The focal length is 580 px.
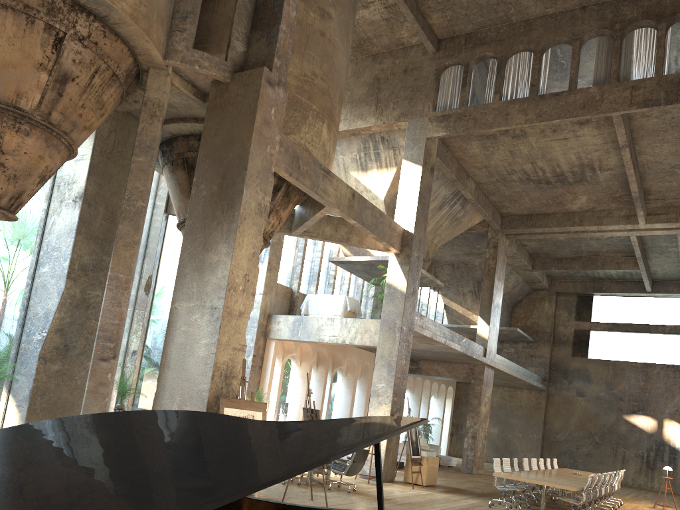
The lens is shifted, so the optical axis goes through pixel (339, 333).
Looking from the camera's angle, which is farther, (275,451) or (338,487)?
(338,487)

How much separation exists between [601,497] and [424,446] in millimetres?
33723

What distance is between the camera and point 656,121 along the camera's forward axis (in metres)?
13.9

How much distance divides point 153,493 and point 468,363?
2035 centimetres

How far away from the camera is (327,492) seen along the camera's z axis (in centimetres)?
1113

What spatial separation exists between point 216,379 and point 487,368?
47.7 ft

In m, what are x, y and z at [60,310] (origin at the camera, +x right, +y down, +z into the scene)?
(-4.81, -0.40, 10.04)

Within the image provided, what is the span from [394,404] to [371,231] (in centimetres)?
423

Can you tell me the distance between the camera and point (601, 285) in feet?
91.3

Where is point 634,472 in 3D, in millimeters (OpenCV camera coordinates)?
(13119, 6172, 25996)

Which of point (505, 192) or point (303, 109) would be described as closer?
point (303, 109)

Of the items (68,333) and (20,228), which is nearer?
(68,333)

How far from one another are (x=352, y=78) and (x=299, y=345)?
26.7ft

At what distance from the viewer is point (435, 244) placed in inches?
812

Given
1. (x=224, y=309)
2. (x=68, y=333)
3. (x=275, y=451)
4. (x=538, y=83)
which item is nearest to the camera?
(x=275, y=451)

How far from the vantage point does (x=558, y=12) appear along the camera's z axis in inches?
544

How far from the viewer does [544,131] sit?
15018 millimetres

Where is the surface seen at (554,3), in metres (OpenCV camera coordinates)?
(4.98, -7.68, 13.58)

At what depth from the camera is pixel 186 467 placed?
1.46 meters

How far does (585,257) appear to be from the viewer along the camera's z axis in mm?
24738

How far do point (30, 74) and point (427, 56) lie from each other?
427 inches

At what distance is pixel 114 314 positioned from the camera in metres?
8.50

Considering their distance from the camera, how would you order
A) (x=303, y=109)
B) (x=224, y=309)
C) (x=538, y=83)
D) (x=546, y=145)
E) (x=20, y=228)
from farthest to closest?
(x=20, y=228)
(x=546, y=145)
(x=538, y=83)
(x=303, y=109)
(x=224, y=309)
